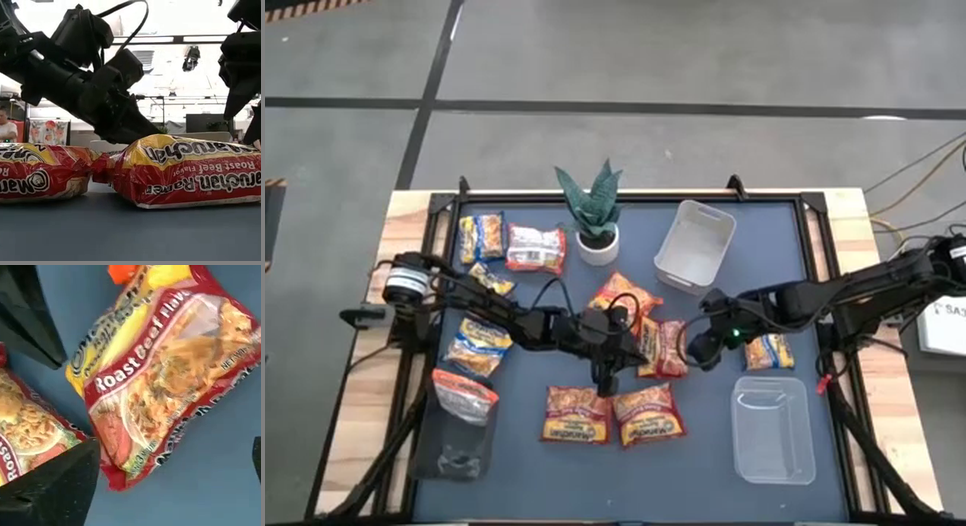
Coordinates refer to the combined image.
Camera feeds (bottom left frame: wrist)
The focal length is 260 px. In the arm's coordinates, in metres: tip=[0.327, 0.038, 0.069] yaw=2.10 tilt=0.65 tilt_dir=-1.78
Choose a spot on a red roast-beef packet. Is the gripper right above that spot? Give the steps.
Red roast-beef packet: at (168, 377)
Going straight down, the gripper lands at: (228, 439)
Offset right in the image ≈ -0.024 m
Offset up in the image ≈ 0.038 m
Image right, in the arm's axes = (cos(yaw), sin(yaw)) = (cos(2.10), sin(2.10)) = (-0.505, 0.863)
Image up, in the arm's axes = (-sin(yaw), cos(yaw)) = (-0.863, -0.505)
Move = offset right × image right + offset up × image up = -0.024 × (-0.505, 0.863) + 0.038 × (-0.863, -0.505) = (-0.021, -0.040) m
New position = tip + move = (0.327, 0.038) + (-0.021, -0.040) = (0.306, -0.002) m
Length of the move = √((-0.021)² + (-0.040)²) = 0.045 m
Lined up (within 0.02 m)? 0.045 ≥ 0.02, so no
